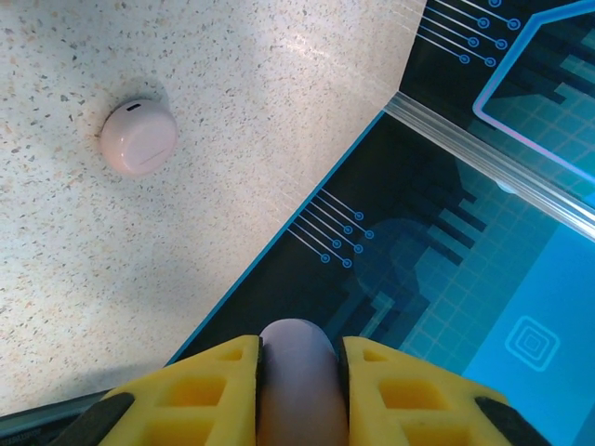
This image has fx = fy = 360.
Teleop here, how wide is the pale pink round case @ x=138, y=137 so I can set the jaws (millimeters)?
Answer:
Around 47 millimeters, I'd say.
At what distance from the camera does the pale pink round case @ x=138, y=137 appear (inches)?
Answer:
That's 8.3 inches.
